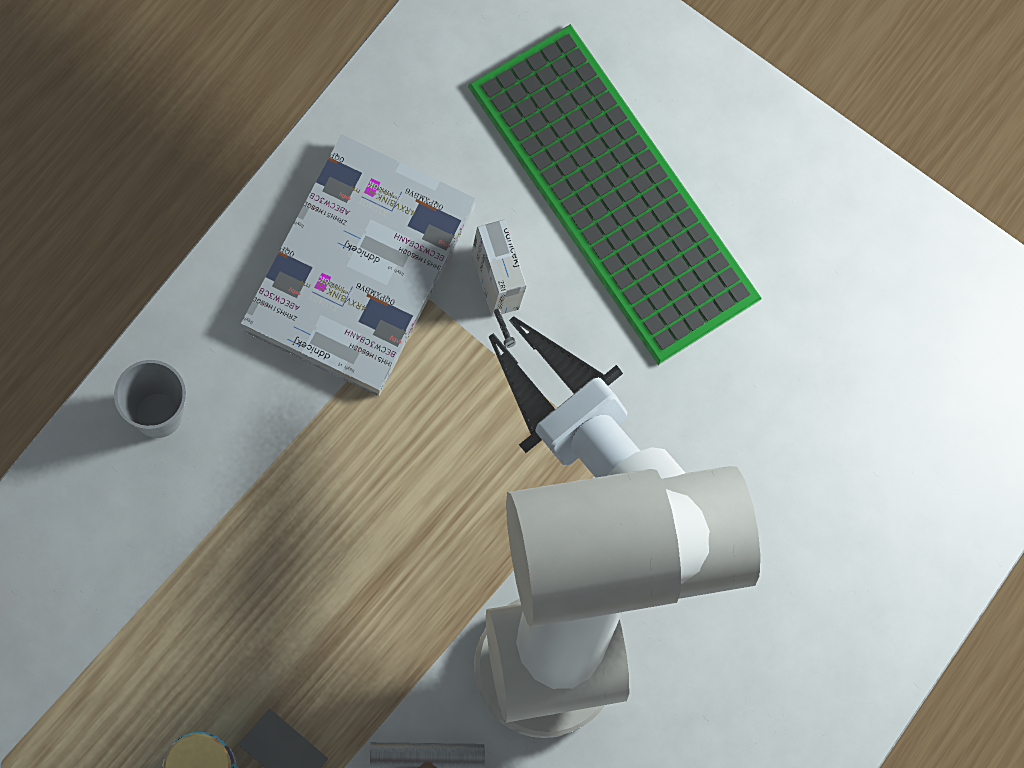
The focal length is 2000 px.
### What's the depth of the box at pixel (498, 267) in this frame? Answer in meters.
about 1.97m

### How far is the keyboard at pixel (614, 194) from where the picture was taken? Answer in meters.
about 2.08m

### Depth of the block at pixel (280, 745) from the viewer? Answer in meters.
about 1.91m

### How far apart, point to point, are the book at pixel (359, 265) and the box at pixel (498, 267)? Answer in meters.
about 0.15m

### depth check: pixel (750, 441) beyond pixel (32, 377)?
nope

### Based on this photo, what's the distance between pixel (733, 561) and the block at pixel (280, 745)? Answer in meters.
about 0.51m

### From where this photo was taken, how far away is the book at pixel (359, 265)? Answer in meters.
about 2.02m

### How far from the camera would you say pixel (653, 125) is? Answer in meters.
about 2.12m

